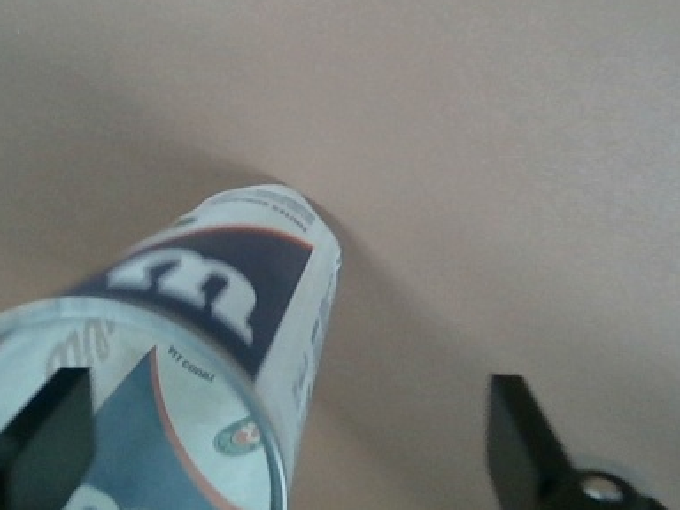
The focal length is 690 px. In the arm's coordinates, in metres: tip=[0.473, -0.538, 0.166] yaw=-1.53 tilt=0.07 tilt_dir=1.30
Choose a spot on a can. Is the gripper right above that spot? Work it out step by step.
Can: at (197, 333)
Spot straight below the gripper: (291, 414)
Gap right in the image ~ -0.017 m
Gap up in the image ~ 0.025 m
Image right, in the arm's axes = (cos(yaw), sin(yaw)) = (cos(-1.53), sin(-1.53)) = (0.041, -0.999)
Image up, in the arm's axes = (-sin(yaw), cos(yaw)) = (0.999, 0.041)
Move = gap right * image right + gap up * image up = -0.017 * (0.041, -0.999) + 0.025 * (0.999, 0.041) = (0.024, 0.018) m
New position = tip + move = (0.473, -0.538) + (0.024, 0.018) = (0.497, -0.520) m
Distance to move = sqrt(0.024**2 + 0.018**2) = 0.030 m
Lined up (within 0.02 m)? 0.030 >= 0.02, so no
